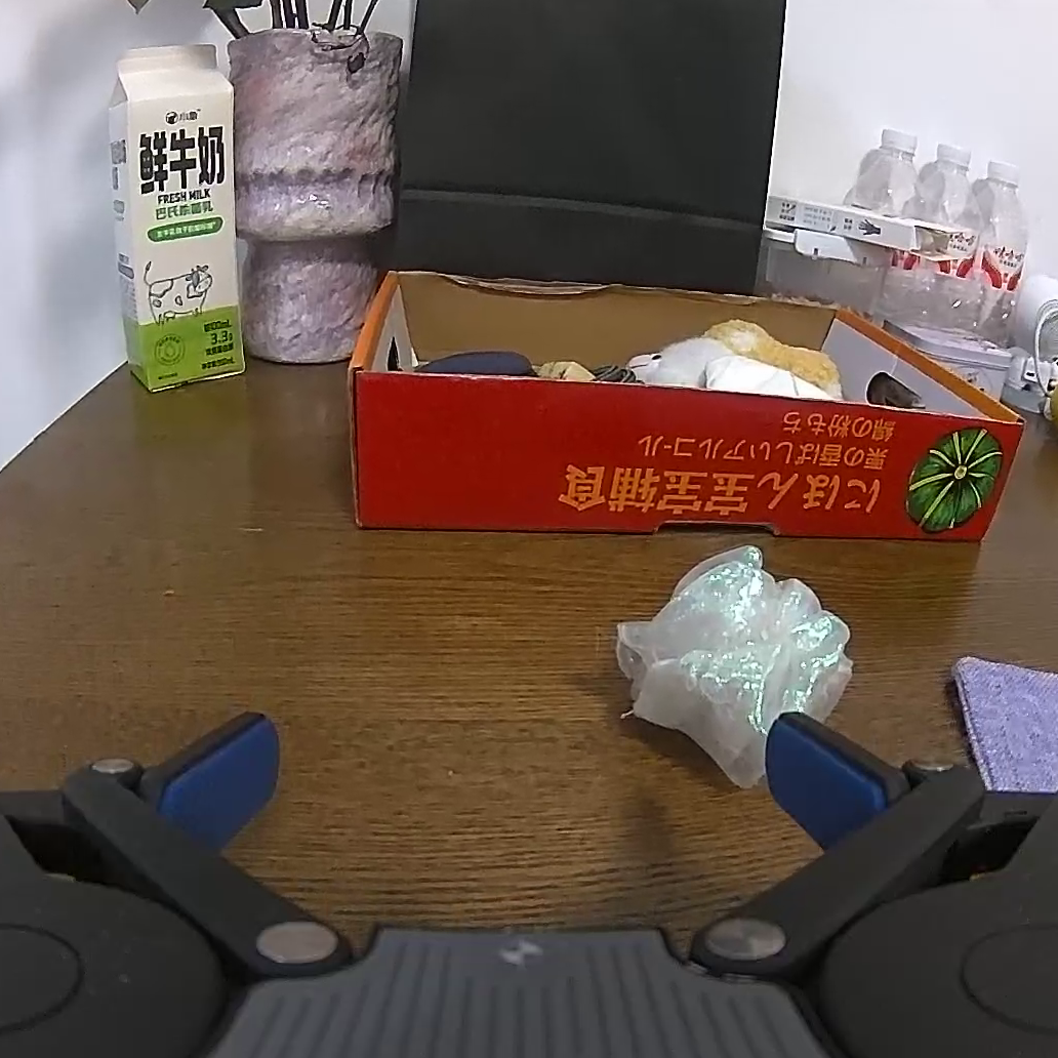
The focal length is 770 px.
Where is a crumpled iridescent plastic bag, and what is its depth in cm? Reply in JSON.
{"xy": [733, 658], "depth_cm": 19.1}
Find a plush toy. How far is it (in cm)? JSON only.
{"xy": [740, 369], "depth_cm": 40.3}
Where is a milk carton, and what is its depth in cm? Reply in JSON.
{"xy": [179, 228], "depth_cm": 42.6}
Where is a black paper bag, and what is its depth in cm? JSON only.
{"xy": [589, 105], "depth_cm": 45.2}
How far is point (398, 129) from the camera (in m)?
0.463
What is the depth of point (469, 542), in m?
0.323
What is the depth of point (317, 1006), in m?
0.050
